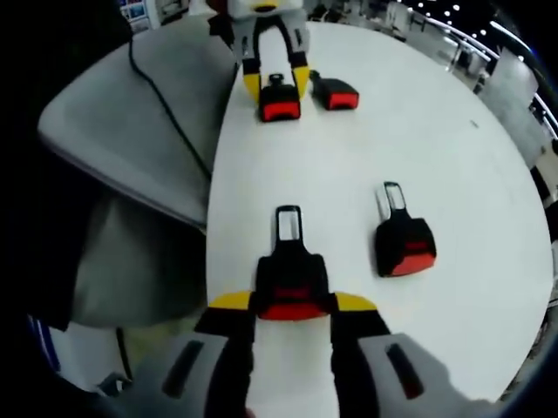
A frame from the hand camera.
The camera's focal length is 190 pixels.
**What depth does the camera see pixel <320, 144> at?
A. 0.285 m
B. 0.195 m**
B. 0.195 m

**Find the distance between pixel <396, 294> and the camera.
A. 0.085 m
B. 0.127 m**
B. 0.127 m

**Which would the camera see as farther away: pixel <398, 222> or pixel <382, 199>?
A. pixel <382, 199>
B. pixel <398, 222>**
A. pixel <382, 199>

**What depth would a depth sensor at the camera report for pixel <212, 259>?
A. 0.080 m
B. 0.500 m
C. 0.272 m
D. 0.148 m**
D. 0.148 m

**how far is it pixel <196, 195> to pixel <212, 259>
A. 0.130 m
B. 0.242 m
C. 0.070 m**
C. 0.070 m

**Tell me how far into the scene pixel <196, 195> sits, measured from the camera.
A. 0.061 m
B. 0.174 m
C. 0.103 m**
B. 0.174 m

**How far is it from pixel <296, 123> over to pixel <398, 222>?
A. 0.091 m
B. 0.027 m
C. 0.050 m
D. 0.166 m**
D. 0.166 m

**Length of the straight line joining pixel <382, 199> and pixel <320, 144>?
A. 0.090 m
B. 0.163 m
C. 0.295 m**
A. 0.090 m

